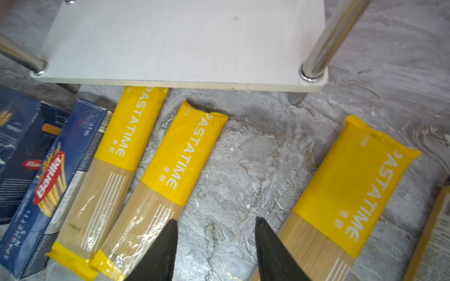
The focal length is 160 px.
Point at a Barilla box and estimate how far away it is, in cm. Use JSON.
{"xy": [28, 239], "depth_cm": 24.2}
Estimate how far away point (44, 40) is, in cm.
41.8
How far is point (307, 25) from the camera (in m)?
0.235
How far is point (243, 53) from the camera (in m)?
0.238
